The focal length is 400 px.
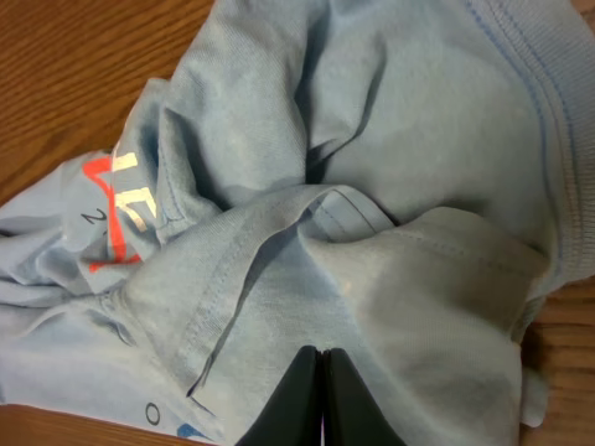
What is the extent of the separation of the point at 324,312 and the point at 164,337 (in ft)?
0.233

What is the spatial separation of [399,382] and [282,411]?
0.086 meters

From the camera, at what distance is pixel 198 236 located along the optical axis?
15.8 cm

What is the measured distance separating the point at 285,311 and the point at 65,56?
0.195 meters

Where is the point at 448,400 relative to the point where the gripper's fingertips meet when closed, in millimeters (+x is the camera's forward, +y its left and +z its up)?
(36, -45, -25)

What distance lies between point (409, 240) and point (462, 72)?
6.5cm

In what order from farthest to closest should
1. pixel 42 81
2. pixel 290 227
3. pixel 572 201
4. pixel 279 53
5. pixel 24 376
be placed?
pixel 24 376 > pixel 42 81 > pixel 290 227 > pixel 279 53 > pixel 572 201

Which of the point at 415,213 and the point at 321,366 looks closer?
the point at 321,366

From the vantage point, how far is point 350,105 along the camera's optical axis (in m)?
0.150

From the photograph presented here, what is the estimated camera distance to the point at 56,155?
259 mm

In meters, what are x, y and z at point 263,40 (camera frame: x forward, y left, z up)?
(0.134, 0.011, 0.061)

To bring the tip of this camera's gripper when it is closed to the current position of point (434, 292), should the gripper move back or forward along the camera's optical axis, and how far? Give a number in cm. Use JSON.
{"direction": "forward", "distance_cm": 2.5}

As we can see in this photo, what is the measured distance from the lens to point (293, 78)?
0.460ft

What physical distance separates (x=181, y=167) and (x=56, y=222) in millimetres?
159

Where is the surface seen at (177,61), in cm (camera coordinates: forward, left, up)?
(19.5, 5.7, 7.8)

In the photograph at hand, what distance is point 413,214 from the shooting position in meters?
0.159

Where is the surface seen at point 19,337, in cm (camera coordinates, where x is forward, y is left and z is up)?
(31.8, 21.2, -8.8)

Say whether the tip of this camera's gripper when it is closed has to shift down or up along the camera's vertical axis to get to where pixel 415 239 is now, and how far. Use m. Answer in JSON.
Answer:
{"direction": "up", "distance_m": 0.029}

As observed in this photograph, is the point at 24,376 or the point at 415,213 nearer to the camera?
the point at 415,213

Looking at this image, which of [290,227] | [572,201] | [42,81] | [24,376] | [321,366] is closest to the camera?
[321,366]

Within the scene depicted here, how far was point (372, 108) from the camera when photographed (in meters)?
0.156

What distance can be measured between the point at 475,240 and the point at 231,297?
3.50 inches

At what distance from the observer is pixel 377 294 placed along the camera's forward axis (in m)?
0.127

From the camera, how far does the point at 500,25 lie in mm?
126

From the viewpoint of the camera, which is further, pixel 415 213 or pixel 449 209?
pixel 415 213

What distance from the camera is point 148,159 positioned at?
16.4 centimetres

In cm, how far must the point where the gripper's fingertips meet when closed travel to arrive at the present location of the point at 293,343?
6.0
